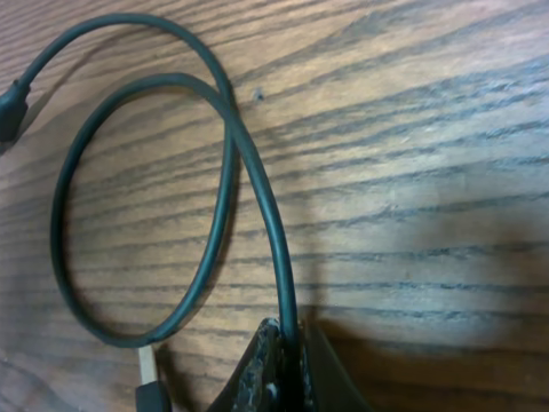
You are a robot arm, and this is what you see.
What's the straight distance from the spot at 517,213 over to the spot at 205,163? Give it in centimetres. 9.2 centimetres
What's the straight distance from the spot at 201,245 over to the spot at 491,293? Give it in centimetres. 8.4 centimetres
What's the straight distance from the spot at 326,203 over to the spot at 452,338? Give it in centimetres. 4.5 centimetres
